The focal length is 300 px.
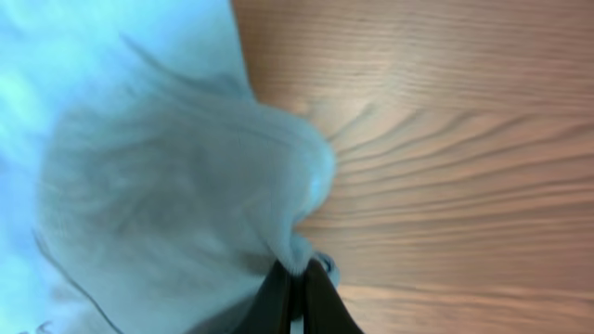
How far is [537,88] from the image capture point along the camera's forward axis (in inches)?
7.45

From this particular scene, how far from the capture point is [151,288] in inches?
7.96

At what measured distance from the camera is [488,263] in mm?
213

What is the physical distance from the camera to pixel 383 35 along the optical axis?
180 mm

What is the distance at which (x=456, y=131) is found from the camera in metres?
0.193

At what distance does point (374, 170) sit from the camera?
197 millimetres

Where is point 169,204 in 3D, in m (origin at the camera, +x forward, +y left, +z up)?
(0.191, 0.082, -0.023)

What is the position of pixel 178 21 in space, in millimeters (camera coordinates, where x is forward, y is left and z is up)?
(170, 68, 83)

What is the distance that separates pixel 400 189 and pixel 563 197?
0.114 metres

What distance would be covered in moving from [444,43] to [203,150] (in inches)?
6.34

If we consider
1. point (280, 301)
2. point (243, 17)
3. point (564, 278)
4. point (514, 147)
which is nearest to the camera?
point (280, 301)

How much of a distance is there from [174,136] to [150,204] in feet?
0.152

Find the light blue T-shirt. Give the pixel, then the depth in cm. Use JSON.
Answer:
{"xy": [167, 176], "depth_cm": 18.7}

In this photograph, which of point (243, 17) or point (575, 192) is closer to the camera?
point (243, 17)

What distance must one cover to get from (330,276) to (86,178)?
0.560ft

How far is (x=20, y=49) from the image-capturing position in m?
0.168

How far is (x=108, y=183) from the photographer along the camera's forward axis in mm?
185

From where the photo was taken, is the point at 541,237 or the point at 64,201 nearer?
the point at 64,201
